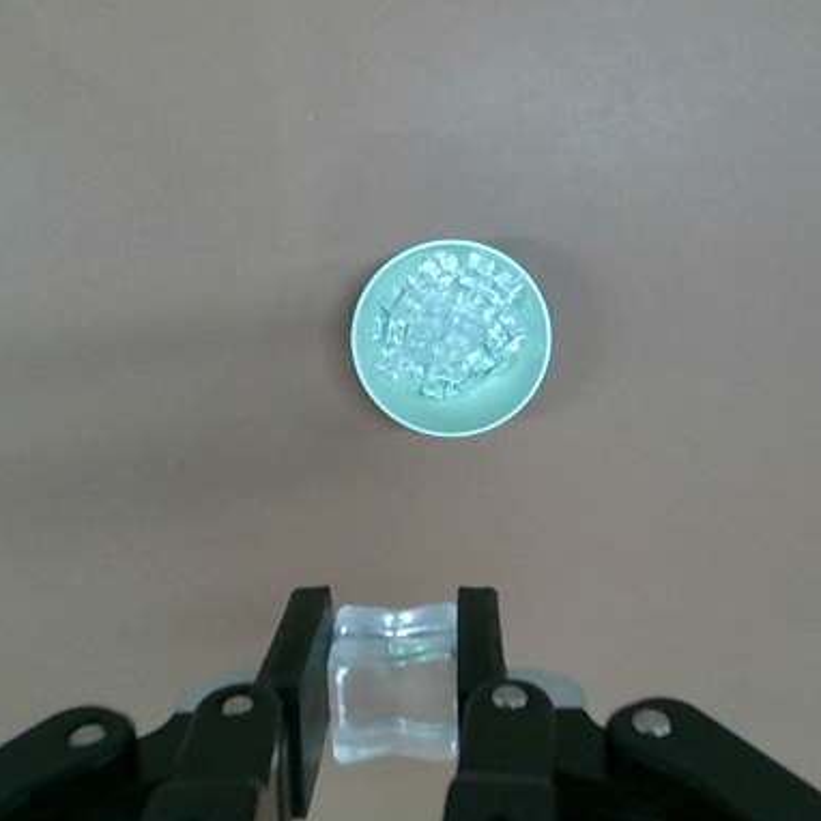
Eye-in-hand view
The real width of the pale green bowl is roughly 0.137 meters.
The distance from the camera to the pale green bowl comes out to 0.584 meters.
